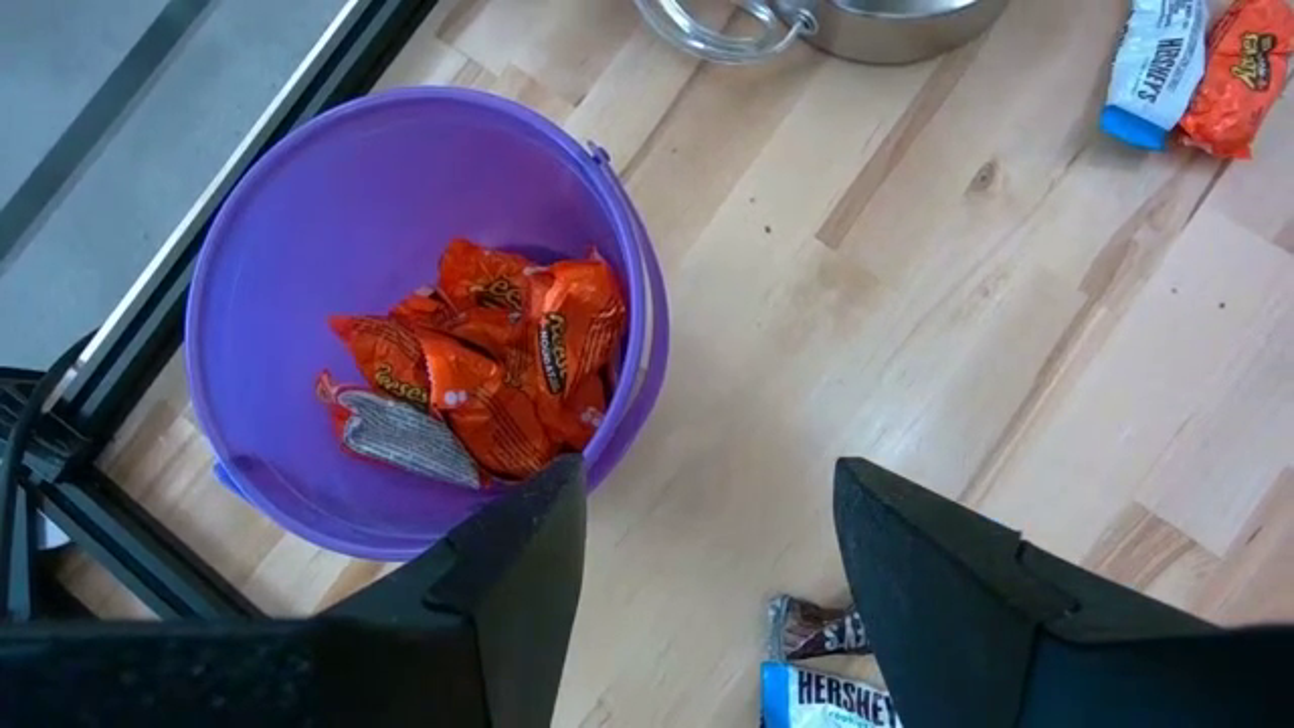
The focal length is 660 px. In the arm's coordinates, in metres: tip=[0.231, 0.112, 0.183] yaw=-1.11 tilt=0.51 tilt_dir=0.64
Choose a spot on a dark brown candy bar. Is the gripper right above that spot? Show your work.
Dark brown candy bar: pixel (815, 629)
Going straight down, the gripper lands at: (717, 475)
Offset right in the picture ≈ 0.040 m
Offset up in the picture ≈ -0.063 m
Picture right, in the arm's axes = (cos(yaw), sin(yaw)) = (cos(-1.11), sin(-1.11)) = (0.445, -0.896)
Picture up, in the arm's axes = (-sin(yaw), cos(yaw)) = (0.896, 0.445)
Move = offset right × picture right + offset up × picture up = 0.040 × (0.445, -0.896) + (-0.063) × (0.896, 0.445) = (-0.039, -0.064) m
Target = tip + move = (0.231, 0.112) + (-0.039, -0.064) = (0.192, 0.048) m
Length of the move = √((-0.039)² + (-0.064)²) = 0.075 m
Lined up (within 0.02 m)? 0.075 ≥ 0.02, so no
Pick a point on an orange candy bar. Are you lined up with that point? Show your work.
Orange candy bar: pixel (385, 346)
Going straight down, the gripper lands at: (717, 475)
Offset right in the picture ≈ -0.131 m
Offset up in the picture ≈ 0.051 m
Picture right, in the arm's axes = (cos(yaw), sin(yaw)) = (cos(-1.11), sin(-1.11)) = (0.445, -0.896)
Picture up, in the arm's axes = (-sin(yaw), cos(yaw)) = (0.896, 0.445)
Move = offset right × picture right + offset up × picture up = -0.131 × (0.445, -0.896) + 0.051 × (0.896, 0.445) = (-0.013, 0.140) m
Target = tip + move = (0.231, 0.112) + (-0.013, 0.140) = (0.218, 0.252) m
Length of the move = √((-0.013)² + 0.140²) = 0.141 m
Lined up (within 0.02 m)? 0.141 ≥ 0.02, so no
